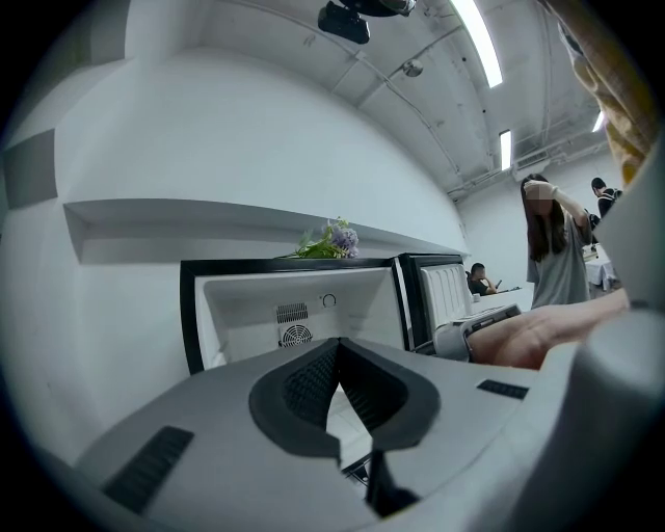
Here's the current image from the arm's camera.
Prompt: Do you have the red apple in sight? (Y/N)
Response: N

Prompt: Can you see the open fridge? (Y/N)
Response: Y

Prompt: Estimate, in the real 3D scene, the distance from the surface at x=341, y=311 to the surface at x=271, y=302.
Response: 221 millimeters

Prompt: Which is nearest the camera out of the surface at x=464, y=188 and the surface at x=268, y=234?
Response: the surface at x=268, y=234

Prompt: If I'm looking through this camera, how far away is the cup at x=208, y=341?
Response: I'd need a view that shows the cup, and this one doesn't.

